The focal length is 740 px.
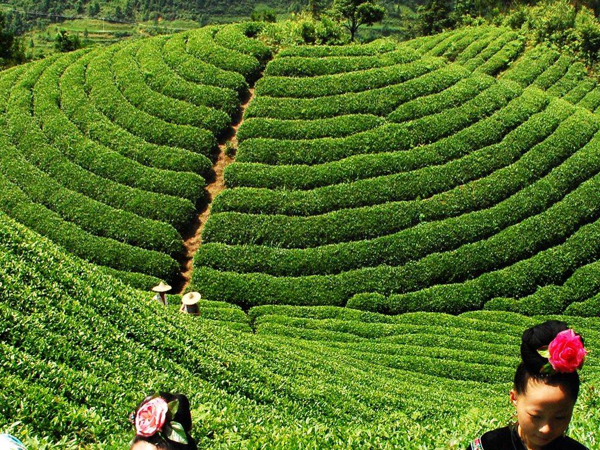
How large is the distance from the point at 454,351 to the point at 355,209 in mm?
8477

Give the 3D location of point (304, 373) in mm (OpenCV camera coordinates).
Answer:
(117, 3024, 14792)

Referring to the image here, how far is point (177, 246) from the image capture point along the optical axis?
85.1 feet

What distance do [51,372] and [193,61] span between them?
2567cm

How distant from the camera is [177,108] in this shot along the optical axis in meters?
30.8

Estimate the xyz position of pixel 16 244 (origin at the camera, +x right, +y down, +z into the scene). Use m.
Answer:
(-4.48, 0.34, 12.24)

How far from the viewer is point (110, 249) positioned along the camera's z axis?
1013 inches

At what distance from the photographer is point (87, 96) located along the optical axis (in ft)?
108

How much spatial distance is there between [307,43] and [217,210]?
12.2m

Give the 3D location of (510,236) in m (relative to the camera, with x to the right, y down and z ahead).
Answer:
(7.73, 0.40, 26.30)

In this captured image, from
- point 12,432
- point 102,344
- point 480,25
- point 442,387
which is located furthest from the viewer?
point 480,25

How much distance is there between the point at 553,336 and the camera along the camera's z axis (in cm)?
323

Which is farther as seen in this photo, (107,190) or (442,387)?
(107,190)

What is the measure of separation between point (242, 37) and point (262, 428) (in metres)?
28.4

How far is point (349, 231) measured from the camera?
26242 mm

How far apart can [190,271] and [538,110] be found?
1711 centimetres

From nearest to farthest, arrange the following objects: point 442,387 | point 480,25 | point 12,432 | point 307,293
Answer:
point 12,432, point 442,387, point 307,293, point 480,25

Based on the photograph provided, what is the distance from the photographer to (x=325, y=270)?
25409mm

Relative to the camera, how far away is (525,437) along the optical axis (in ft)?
10.9

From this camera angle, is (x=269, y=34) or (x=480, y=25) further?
(x=480, y=25)

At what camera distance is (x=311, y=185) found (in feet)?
90.9

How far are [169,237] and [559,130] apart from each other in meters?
17.0
